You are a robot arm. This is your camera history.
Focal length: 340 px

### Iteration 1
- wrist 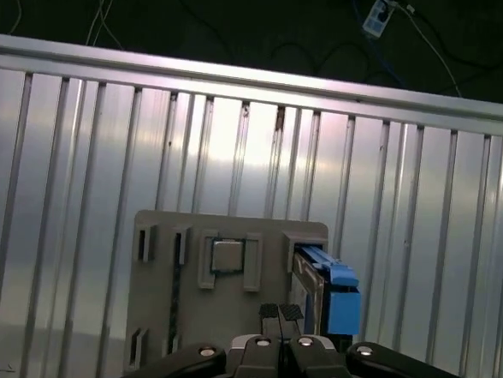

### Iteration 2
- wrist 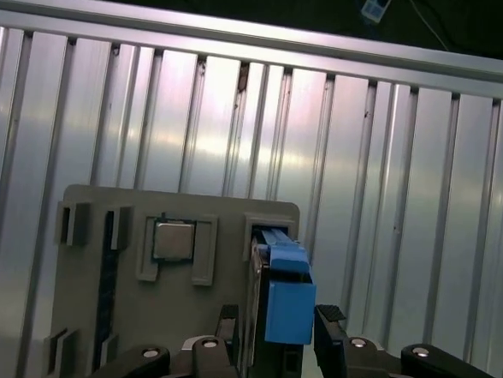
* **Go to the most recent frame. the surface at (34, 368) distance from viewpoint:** 29.9 cm
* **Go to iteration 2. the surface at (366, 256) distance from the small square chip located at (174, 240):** 17.3 cm
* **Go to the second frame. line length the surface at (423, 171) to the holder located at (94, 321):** 31.2 cm
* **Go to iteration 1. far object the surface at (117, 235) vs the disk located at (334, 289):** the surface at (117, 235)
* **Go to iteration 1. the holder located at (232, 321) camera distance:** 36.0 cm
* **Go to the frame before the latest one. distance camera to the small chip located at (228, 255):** 35.3 cm
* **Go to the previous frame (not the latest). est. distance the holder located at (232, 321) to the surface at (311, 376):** 28.6 cm
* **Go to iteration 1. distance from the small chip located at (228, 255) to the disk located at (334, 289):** 15.8 cm
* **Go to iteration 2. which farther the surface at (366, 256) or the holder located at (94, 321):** the surface at (366, 256)
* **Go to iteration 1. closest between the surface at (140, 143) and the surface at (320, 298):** the surface at (320, 298)
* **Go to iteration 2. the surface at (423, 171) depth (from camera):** 31.2 cm
